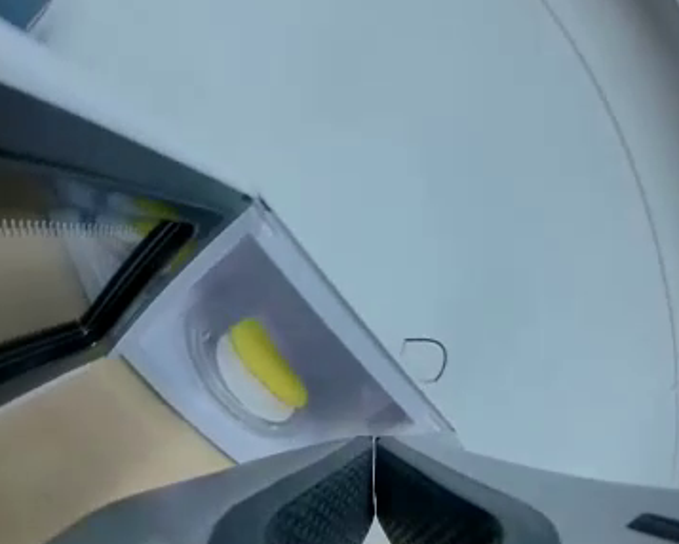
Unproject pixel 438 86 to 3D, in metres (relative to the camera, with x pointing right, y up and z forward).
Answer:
(0.261, 0.517, 0.697)

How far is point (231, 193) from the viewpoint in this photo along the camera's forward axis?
0.19m

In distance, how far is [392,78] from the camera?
693mm

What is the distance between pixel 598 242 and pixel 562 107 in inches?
18.99

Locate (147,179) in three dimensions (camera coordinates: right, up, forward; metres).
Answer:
(-0.087, 0.043, 0.117)

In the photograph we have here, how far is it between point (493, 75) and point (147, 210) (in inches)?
37.29

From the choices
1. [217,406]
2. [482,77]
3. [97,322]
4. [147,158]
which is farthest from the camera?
[482,77]

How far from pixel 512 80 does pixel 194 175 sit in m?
0.96

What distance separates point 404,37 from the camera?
2.196 feet

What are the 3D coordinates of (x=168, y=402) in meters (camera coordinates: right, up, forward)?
(-0.196, -0.143, 0.283)

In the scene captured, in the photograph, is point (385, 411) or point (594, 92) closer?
point (385, 411)

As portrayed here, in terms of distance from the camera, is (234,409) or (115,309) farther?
(234,409)

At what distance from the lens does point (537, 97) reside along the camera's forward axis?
703 mm

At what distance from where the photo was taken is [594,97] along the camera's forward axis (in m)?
0.70

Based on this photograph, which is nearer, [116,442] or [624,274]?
[116,442]

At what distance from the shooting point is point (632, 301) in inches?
33.07

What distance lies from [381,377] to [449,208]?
626mm

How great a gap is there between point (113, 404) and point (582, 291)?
1.24 metres

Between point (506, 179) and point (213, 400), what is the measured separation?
2.896 ft

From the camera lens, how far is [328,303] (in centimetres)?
25.6

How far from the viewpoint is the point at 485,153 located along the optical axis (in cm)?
73.4

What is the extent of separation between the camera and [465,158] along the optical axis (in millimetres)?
736

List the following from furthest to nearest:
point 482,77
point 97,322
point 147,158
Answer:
point 482,77 > point 97,322 > point 147,158
